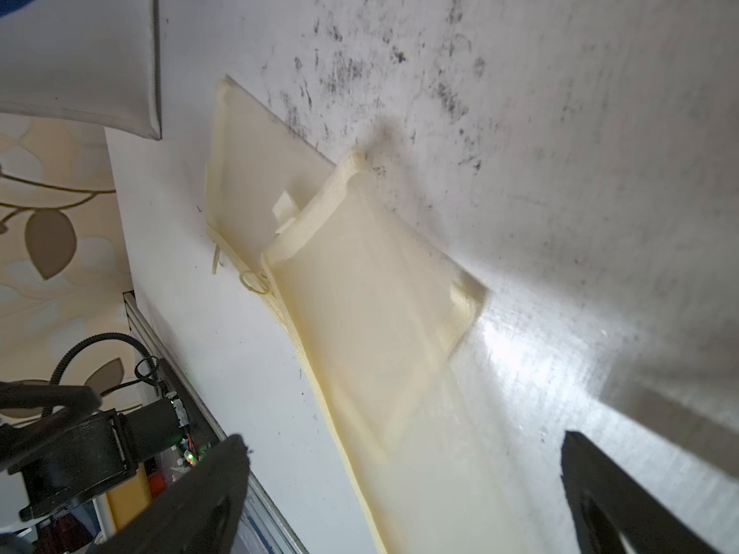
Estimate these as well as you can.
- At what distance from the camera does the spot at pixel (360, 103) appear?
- about 14.7cm
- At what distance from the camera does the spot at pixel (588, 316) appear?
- about 9.9cm
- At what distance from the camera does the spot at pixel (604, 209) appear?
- about 9.0cm
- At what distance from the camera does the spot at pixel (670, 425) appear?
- about 9.0cm
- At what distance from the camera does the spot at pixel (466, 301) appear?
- about 12.9cm
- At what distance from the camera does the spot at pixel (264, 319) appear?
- about 26.8cm
